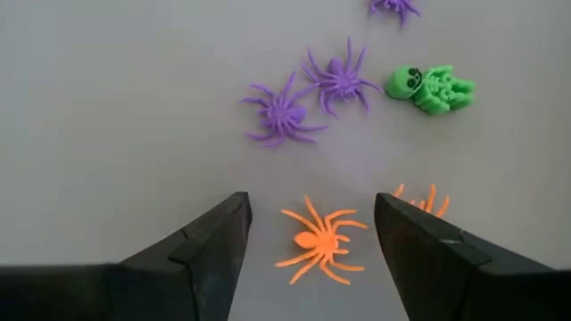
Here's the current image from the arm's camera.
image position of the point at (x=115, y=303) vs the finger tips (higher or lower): lower
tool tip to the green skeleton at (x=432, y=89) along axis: 1.5 cm
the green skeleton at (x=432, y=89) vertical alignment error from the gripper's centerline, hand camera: up 4.2 cm
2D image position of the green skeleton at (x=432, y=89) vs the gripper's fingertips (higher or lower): higher
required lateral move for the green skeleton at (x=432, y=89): right
